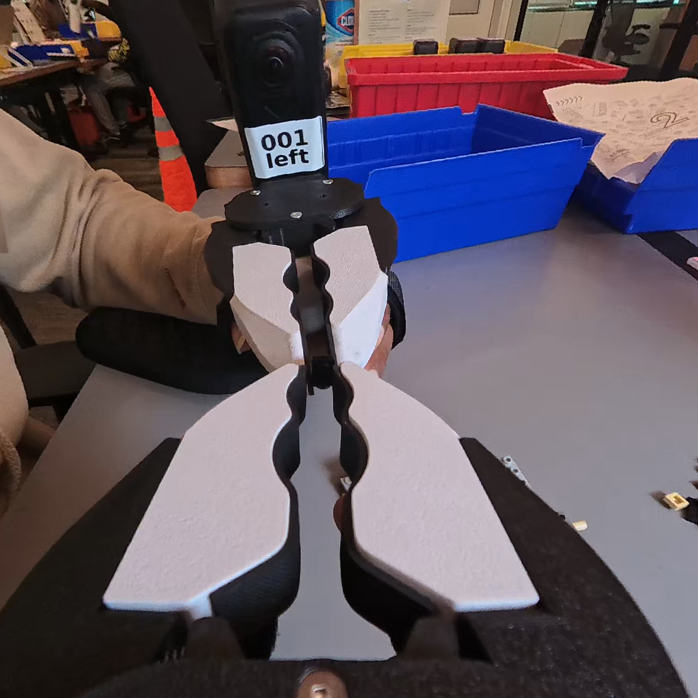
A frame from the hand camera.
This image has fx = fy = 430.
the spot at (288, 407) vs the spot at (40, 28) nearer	the spot at (288, 407)
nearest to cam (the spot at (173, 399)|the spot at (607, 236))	the spot at (173, 399)
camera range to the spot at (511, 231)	0.537 meters
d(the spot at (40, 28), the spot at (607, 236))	4.760 meters
